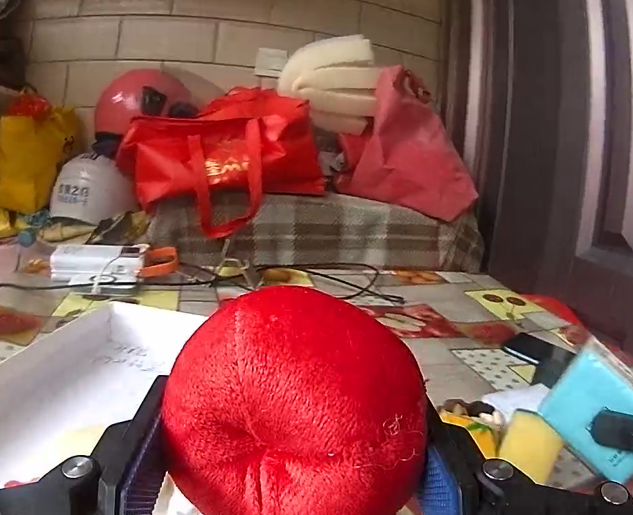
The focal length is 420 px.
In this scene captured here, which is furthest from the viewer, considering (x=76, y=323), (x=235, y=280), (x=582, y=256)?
(x=582, y=256)

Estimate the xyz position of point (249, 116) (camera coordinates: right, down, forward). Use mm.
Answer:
(-130, -283, 812)

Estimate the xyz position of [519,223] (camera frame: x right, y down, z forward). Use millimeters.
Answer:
(500, -90, 963)

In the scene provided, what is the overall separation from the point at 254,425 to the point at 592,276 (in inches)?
39.20

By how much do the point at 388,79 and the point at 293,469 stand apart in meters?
0.891

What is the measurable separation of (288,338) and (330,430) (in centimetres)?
2.1

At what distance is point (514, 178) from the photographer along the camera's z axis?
93.4 centimetres

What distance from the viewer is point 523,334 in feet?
1.765

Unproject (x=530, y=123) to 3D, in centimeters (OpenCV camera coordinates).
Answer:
(52.8, -33.3, 91.7)

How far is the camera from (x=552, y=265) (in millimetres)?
966

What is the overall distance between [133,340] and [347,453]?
37.5 cm

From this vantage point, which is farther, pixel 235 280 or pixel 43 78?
pixel 43 78

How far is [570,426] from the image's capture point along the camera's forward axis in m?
0.193

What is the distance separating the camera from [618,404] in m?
0.173

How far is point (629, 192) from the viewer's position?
2.407ft

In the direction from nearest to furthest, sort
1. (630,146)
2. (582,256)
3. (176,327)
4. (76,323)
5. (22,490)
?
(22,490) < (76,323) < (176,327) < (630,146) < (582,256)

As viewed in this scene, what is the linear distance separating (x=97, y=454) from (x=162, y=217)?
778 millimetres

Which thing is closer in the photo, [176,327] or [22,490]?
[22,490]

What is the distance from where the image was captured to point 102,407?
10.99 inches

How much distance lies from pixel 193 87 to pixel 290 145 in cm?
32.7

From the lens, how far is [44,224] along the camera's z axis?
79.8 centimetres

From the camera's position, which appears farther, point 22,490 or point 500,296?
point 500,296

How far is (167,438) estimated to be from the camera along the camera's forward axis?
3.39 inches
